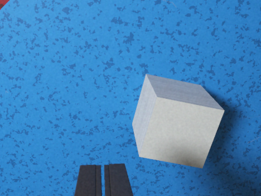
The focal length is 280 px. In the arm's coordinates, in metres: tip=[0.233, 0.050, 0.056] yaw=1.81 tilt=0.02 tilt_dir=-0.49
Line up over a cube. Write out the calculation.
Cube: pixel (175, 121)
Where the gripper would land: (101, 91)
Error right in the picture ≈ 0.037 m
Error up in the picture ≈ -0.003 m
Picture right, in the arm's axes = (cos(yaw), sin(yaw)) = (cos(1.81), sin(1.81)) = (-0.237, 0.972)
Picture up, in the arm's axes = (-sin(yaw), cos(yaw)) = (-0.972, -0.237)
Move = error right × picture right + error up × picture up = 0.037 × (-0.237, 0.972) + (-0.003) × (-0.972, -0.237) = (-0.006, 0.037) m
New position = tip + move = (0.233, 0.050) + (-0.006, 0.037) = (0.227, 0.087) m
Length of the move = √((-0.006)² + 0.037²) = 0.037 m
Lined up already (within 0.02 m)? 0.037 ≥ 0.02, so no
